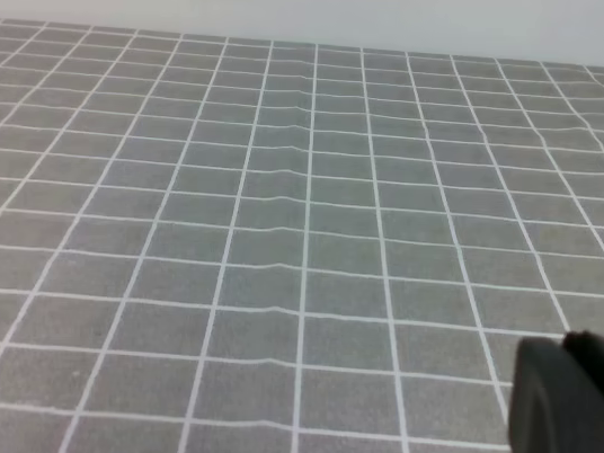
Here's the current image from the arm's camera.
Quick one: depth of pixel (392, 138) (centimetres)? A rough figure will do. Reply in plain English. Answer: The distance between the lens and pixel (392, 138) is 62 cm.
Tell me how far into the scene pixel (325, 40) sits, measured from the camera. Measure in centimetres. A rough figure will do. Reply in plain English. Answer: The camera is separated from pixel (325, 40) by 82 cm.
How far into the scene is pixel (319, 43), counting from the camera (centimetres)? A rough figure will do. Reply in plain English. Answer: The depth of pixel (319, 43) is 82 cm.
